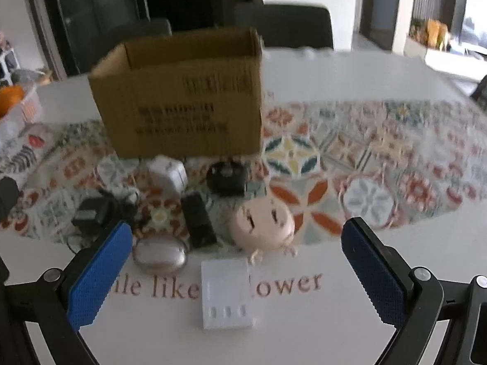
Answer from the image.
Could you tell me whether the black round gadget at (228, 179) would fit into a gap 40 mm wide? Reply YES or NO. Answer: NO.
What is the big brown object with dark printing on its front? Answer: A cardboard box.
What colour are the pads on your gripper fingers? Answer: The pads on my gripper fingers are blue.
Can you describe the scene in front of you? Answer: I see a table with a patterned cover of floral and tile-like designs, with a cardboard box towards the back. Several small items, mostly black, white and pinkish, are spread out in front of it. My two blue-padded gripper fingers are visible on either side, and there are dark chairs behind the table.
